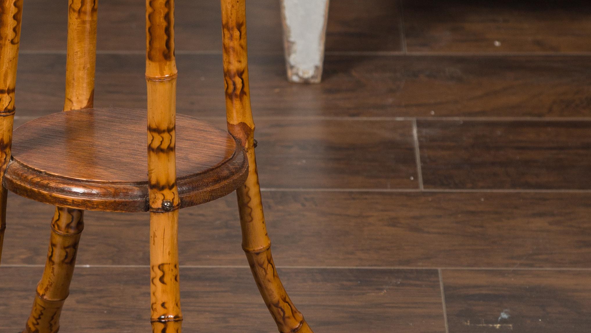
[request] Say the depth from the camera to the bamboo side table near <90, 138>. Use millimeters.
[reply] 1869
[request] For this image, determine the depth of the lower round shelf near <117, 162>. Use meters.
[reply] 1.817
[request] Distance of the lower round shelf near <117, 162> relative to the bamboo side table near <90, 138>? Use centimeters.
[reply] 5.8
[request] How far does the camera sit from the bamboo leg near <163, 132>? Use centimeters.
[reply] 175.0
